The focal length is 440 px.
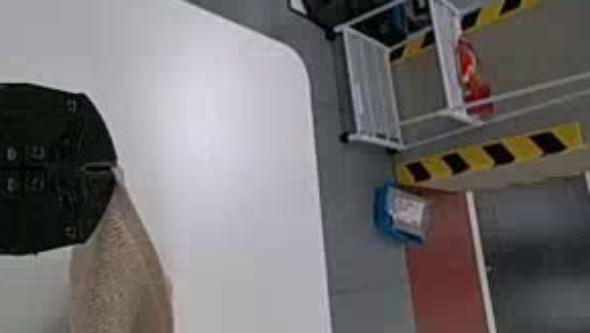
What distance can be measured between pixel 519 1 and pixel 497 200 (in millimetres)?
1750

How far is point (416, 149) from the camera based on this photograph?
2.202m

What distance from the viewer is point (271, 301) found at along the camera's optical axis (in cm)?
42.5

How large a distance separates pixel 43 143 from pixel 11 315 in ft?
0.587

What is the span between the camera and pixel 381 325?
190.4cm

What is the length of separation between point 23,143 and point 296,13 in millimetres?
1953

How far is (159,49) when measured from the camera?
0.393 metres

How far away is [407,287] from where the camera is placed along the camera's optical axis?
2.130m

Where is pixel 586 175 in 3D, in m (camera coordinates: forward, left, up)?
(5.840, -3.690, -0.118)

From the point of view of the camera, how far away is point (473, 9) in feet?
6.869

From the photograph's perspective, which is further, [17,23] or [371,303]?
[371,303]

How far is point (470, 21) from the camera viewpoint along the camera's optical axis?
2.096m

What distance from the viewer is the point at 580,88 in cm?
176.2

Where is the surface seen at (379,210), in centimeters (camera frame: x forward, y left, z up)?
(203.8, -37.8, -19.9)

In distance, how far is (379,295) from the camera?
6.379 feet

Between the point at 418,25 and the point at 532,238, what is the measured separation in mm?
2302

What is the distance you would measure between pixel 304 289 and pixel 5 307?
0.916ft

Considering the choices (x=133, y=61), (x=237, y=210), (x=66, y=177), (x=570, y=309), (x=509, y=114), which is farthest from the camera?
(x=570, y=309)

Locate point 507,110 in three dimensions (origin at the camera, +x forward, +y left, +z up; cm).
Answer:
(192.4, -89.2, 23.6)

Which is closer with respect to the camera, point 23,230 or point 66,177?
point 23,230

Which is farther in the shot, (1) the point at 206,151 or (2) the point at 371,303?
(2) the point at 371,303

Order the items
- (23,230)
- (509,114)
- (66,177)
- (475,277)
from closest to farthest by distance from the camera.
1. (23,230)
2. (66,177)
3. (509,114)
4. (475,277)

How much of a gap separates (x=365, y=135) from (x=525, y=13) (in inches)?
33.22
